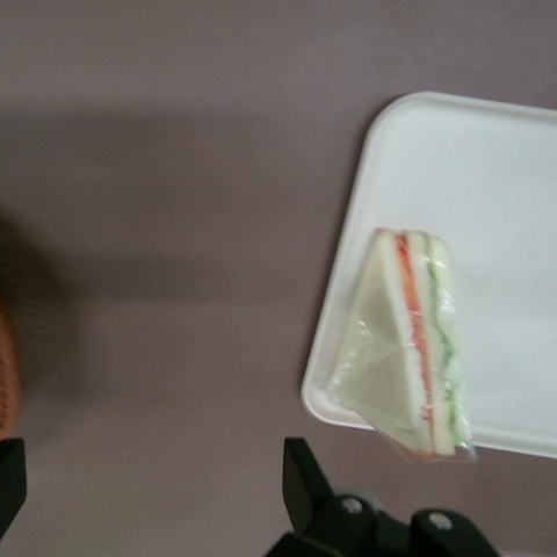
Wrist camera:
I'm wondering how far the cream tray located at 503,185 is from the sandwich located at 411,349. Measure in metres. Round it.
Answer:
0.13 metres.
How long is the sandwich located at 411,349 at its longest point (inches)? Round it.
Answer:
6 inches.
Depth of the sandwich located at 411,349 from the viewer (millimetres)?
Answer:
288 millimetres.
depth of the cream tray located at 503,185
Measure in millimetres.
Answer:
308 millimetres.
